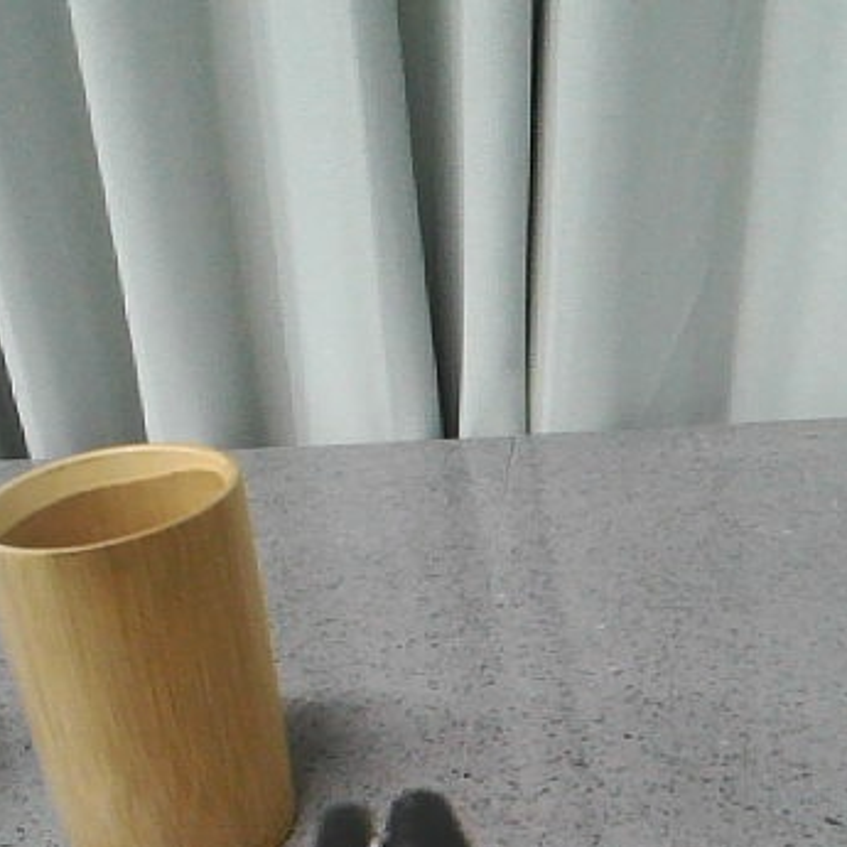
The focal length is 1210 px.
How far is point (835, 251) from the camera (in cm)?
66.9
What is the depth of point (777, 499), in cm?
60.4
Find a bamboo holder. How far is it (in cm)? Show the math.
Position in the image: (116, 553)
Endpoints: (26, 709), (268, 635)
Apparent size = √((268 - 26)² + (709 - 635)²) = 253 px
True size ≈ 7.6 cm
Distance = focal length × true size / apparent size = 1210 × 7.6 / 253 = 36.3 cm
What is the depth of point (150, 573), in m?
0.339
